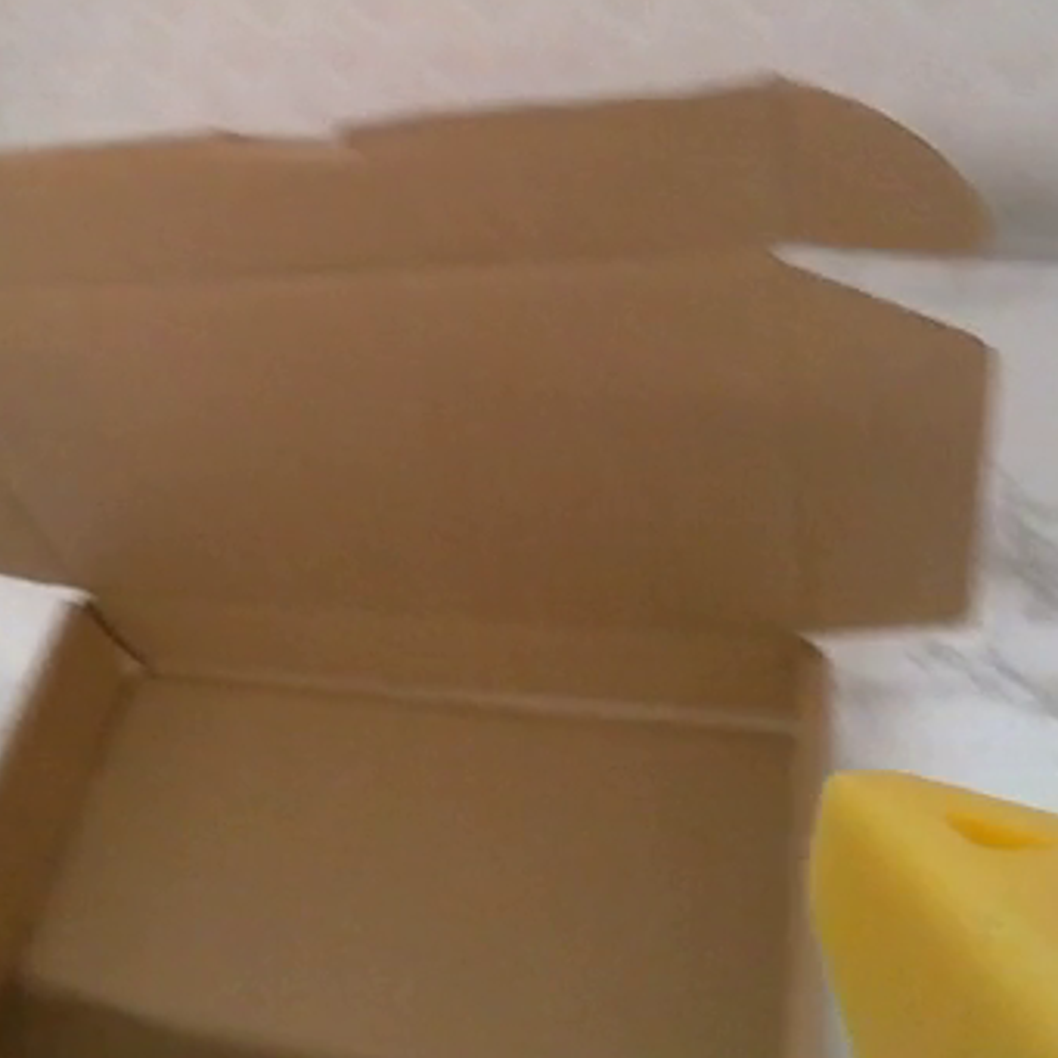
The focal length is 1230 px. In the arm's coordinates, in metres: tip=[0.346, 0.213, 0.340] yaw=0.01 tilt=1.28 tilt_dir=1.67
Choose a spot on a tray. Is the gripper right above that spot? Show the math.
Tray: pixel (407, 848)
Going straight down, the gripper lands: below the image
Error right in the image ≈ -0.082 m
Error up in the image ≈ 0.154 m
Image right, in the arm's axes = (cos(yaw), sin(yaw)) = (cos(0.01), sin(0.01)) = (1.000, 0.010)
Image up, in the arm's axes = (-sin(yaw), cos(yaw)) = (-0.010, 1.000)
Move = error right · image right + error up · image up = -0.082 · (1.000, 0.010) + 0.154 · (-0.010, 1.000) = (-0.084, 0.153) m
Target = tip + move = (0.346, 0.213) + (-0.084, 0.153) = (0.262, 0.366) m
Length of the move = √((-0.084)² + 0.153²) = 0.175 m
Lined up (within 0.02 m)? 0.175 ≥ 0.02, so no
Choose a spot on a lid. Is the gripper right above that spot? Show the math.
Lid: pixel (407, 411)
Going straight down, the gripper lands: below the image
Error right in the image ≈ -0.037 m
Error up in the image ≈ 0.199 m
Image right, in the arm's axes = (cos(yaw), sin(yaw)) = (cos(0.01), sin(0.01)) = (1.000, 0.010)
Image up, in the arm's axes = (-sin(yaw), cos(yaw)) = (-0.010, 1.000)
Move = error right · image right + error up · image up = -0.037 · (1.000, 0.010) + 0.199 · (-0.010, 1.000) = (-0.039, 0.199) m
Target = tip + move = (0.346, 0.213) + (-0.039, 0.199) = (0.307, 0.412) m
Length of the move = √((-0.039)² + 0.199²) = 0.203 m
Lined up (within 0.02 m)? 0.203 ≥ 0.02, so no
